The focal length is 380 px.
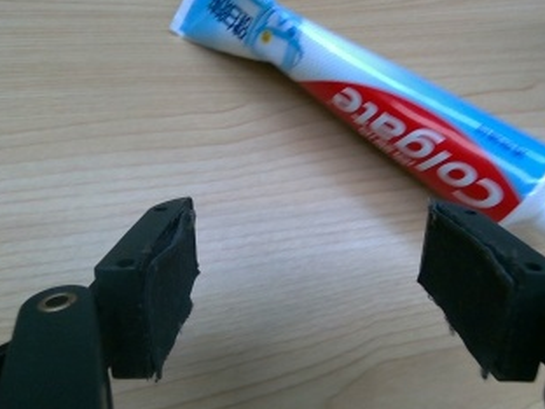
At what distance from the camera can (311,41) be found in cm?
14.9

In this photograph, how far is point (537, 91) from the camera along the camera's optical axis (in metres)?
0.20

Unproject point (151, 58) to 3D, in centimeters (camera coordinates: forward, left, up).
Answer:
(19.2, 6.2, 7.4)

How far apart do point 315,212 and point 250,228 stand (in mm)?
27

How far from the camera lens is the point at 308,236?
0.15m

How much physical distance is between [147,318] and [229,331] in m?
0.07

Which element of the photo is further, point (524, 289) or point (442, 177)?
point (442, 177)

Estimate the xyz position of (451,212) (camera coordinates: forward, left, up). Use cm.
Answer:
(8.7, -4.1, -0.2)

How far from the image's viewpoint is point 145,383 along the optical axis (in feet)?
0.40

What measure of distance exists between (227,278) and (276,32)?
0.10m

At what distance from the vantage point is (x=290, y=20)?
15.3 cm

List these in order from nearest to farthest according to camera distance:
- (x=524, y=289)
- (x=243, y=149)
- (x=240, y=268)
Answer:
(x=524, y=289)
(x=240, y=268)
(x=243, y=149)

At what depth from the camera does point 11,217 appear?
0.474 ft

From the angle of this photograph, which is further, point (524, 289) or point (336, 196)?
point (336, 196)

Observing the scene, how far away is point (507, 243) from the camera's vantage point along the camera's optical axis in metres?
0.07

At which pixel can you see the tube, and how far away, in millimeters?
(392,124), 142 millimeters

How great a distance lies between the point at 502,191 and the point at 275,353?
9.6 centimetres

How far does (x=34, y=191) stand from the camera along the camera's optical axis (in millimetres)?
150
